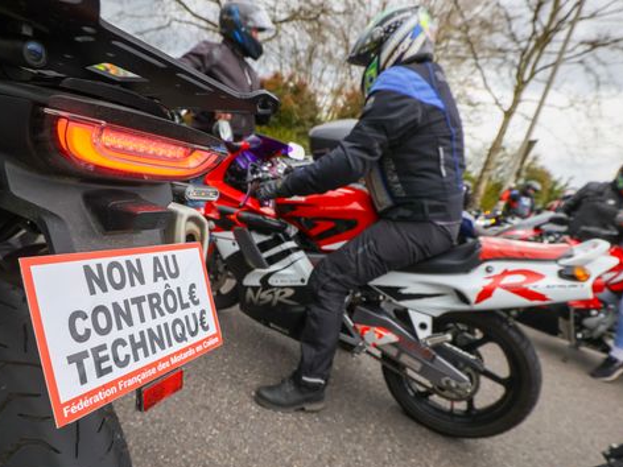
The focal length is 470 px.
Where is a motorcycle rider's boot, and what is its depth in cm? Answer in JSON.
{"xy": [292, 396], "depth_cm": 192.1}
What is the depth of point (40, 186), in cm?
87.8
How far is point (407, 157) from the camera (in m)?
1.738
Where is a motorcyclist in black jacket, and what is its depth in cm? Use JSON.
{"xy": [393, 182], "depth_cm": 177.4}
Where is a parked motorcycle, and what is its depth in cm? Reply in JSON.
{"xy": [424, 317], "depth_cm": 184.2}
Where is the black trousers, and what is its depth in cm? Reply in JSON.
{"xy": [358, 273], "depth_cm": 180.2}
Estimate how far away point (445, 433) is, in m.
1.926
